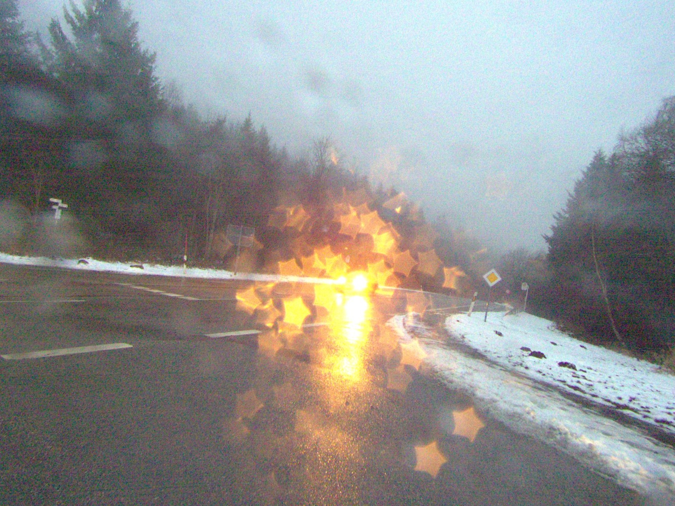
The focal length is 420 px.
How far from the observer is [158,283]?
1511 cm

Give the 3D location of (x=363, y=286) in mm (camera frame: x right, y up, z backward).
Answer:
(1655, -2027, -25995)

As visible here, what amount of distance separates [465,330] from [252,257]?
30.2 metres

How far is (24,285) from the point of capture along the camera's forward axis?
33.7 ft

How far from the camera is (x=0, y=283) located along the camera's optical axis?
10017 mm

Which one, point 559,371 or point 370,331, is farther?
point 370,331

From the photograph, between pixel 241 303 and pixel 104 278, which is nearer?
pixel 241 303

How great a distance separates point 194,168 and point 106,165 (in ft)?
20.7

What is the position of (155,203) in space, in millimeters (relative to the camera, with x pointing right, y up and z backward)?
(-16146, 4212, -37286)

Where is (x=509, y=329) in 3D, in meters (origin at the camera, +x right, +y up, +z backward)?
(7.04, -3.01, -16.81)

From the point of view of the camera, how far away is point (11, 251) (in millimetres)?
19656

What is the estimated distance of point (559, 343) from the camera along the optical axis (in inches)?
626

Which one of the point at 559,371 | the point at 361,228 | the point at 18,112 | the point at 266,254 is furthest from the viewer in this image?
the point at 361,228

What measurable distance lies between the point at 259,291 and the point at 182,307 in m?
7.67

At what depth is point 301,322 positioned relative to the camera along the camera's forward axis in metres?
10.6

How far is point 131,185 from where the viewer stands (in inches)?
1348

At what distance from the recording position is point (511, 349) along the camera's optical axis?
10500mm

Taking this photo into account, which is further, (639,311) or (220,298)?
(639,311)

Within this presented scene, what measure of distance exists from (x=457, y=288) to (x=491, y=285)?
56.9 inches

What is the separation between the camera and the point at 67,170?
32.1 metres

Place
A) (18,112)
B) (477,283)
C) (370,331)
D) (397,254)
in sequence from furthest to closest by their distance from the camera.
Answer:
1. (397,254)
2. (18,112)
3. (477,283)
4. (370,331)

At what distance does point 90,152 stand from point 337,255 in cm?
3339

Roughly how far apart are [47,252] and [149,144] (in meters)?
18.8
